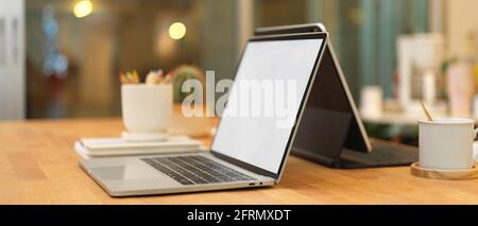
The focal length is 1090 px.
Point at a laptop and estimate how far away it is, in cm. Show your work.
Position in the image: (233, 135)
Edges: (109, 194), (326, 39)
Size in pixels = √((326 − 109)² + (194 − 39)²) = 267 px
True size ≈ 35.4 cm
Distance = focal length × true size / size in pixels = 1090 × 35.4 / 267 = 144.5 cm
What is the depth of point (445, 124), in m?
1.389
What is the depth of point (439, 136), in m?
1.393
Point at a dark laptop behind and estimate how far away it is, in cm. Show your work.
Position in the image: (338, 121)
Edges: (276, 28), (368, 166)
Size in pixels = √((368 − 276)² + (166 − 28)²) = 166 px
True size ≈ 23.4 cm
Distance = focal length × true size / size in pixels = 1090 × 23.4 / 166 = 153.7 cm
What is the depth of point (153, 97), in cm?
170.6
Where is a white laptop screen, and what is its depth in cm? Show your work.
Position in the image: (266, 101)
Edges: (241, 160), (292, 39)
Size in pixels = √((292 − 241)² + (160 − 39)²) = 131 px
True size ≈ 17.8 cm
Distance = focal length × true size / size in pixels = 1090 × 17.8 / 131 = 148.1 cm
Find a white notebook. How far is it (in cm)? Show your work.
Position in the image: (134, 146)
Edges: (74, 149), (202, 144)
Size in pixels = √((202 − 74)² + (149 − 144)²) = 128 px
True size ≈ 19.3 cm
Distance = focal length × true size / size in pixels = 1090 × 19.3 / 128 = 164.4 cm
